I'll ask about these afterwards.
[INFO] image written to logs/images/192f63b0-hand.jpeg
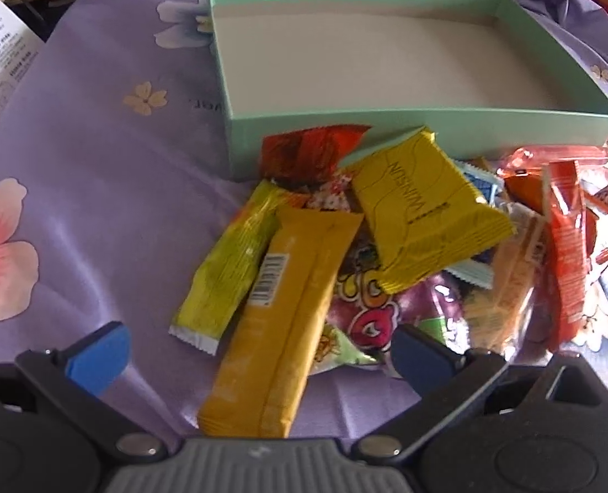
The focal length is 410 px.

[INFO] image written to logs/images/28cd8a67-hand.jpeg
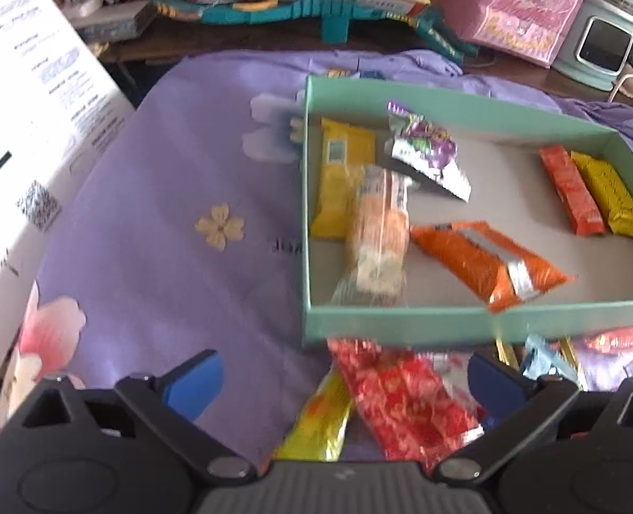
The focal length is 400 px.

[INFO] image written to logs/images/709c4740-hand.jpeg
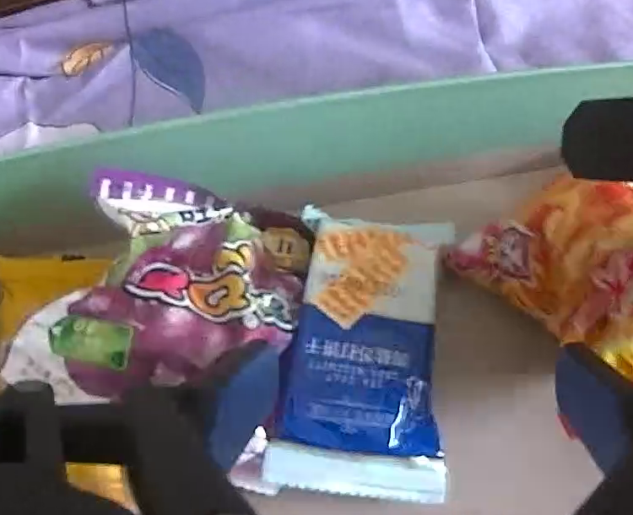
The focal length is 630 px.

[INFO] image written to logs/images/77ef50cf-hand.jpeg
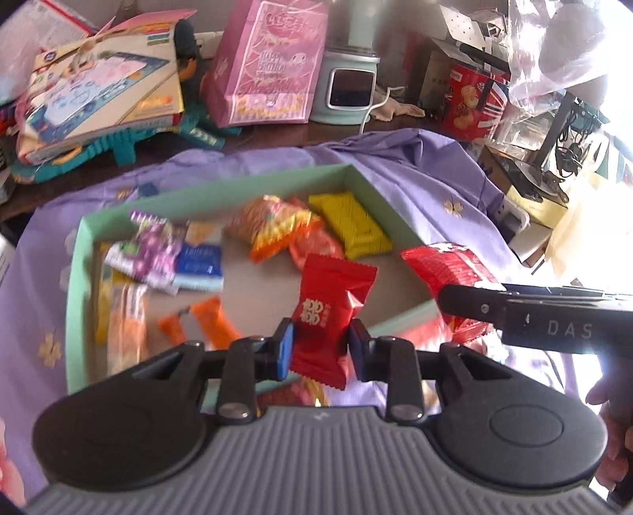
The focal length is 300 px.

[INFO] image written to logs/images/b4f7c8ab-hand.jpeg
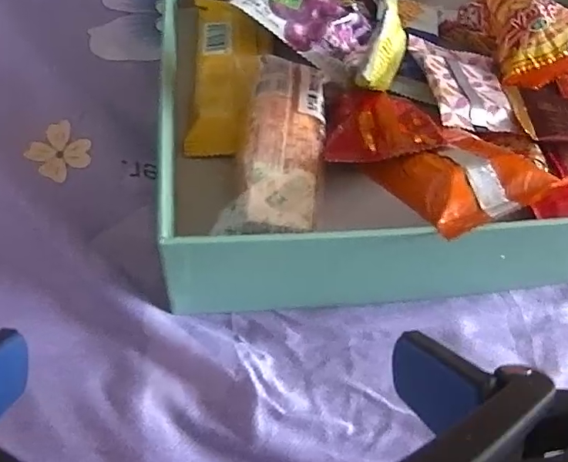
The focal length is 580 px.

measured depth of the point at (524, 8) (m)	0.322
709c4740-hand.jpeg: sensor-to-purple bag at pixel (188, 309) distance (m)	0.184
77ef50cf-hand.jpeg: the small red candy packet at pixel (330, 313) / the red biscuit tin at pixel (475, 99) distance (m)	0.809
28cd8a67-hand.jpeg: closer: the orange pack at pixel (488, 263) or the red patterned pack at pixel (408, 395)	red patterned pack
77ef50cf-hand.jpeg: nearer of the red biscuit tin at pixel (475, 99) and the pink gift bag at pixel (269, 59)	pink gift bag
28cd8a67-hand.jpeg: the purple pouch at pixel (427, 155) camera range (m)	0.307
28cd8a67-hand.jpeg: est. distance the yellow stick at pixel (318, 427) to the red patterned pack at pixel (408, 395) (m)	0.051
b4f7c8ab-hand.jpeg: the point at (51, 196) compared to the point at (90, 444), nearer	point at (90, 444)
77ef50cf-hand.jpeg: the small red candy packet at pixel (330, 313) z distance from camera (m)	0.146
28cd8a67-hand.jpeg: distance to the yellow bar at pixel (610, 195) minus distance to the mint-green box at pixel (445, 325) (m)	0.119
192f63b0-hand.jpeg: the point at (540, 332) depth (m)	0.231
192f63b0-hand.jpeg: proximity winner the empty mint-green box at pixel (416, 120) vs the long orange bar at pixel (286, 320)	long orange bar
